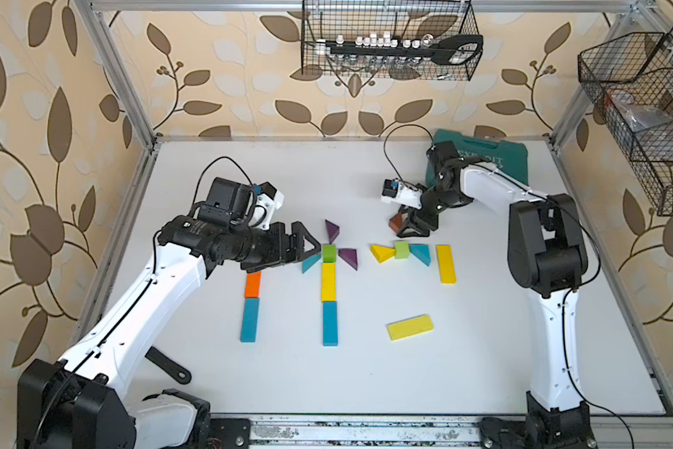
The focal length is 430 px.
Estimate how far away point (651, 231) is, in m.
0.922
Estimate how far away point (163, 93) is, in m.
1.153
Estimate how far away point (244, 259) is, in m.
0.672
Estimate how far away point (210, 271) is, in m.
0.576
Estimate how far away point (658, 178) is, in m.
0.652
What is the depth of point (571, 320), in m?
0.630
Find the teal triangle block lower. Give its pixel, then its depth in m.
(423, 252), 0.975 m
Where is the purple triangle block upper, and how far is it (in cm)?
(349, 255), 98.1 cm
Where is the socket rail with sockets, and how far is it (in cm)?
(383, 49), 83.5 cm
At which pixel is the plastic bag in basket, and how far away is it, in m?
(652, 133), 0.712 m
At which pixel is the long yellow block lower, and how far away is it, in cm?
(412, 326), 88.6 cm
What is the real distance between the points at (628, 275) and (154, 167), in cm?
121.7
